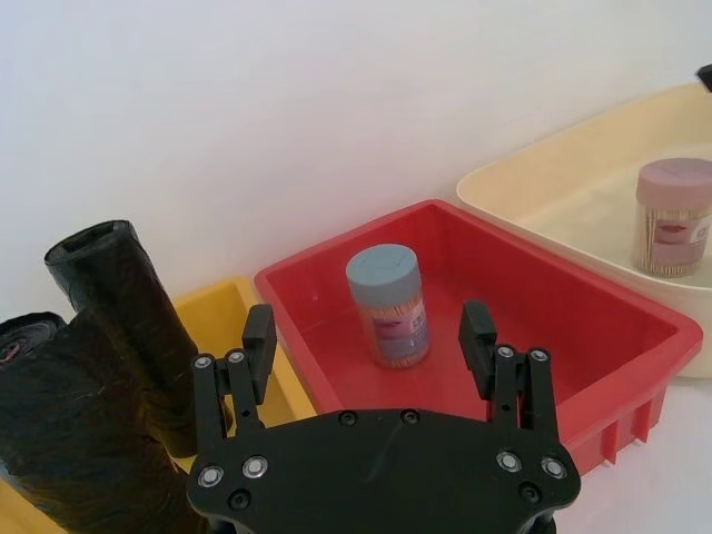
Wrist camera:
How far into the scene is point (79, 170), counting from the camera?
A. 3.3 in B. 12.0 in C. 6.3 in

B. 12.0 in

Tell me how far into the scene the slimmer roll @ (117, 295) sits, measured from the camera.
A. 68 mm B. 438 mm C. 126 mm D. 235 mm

D. 235 mm

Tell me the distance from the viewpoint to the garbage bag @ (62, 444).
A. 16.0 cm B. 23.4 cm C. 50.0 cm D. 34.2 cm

A. 16.0 cm

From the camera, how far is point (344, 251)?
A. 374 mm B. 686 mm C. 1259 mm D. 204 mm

A. 374 mm

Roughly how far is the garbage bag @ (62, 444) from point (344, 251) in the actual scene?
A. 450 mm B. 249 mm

B. 249 mm

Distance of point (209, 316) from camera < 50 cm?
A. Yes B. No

A. Yes

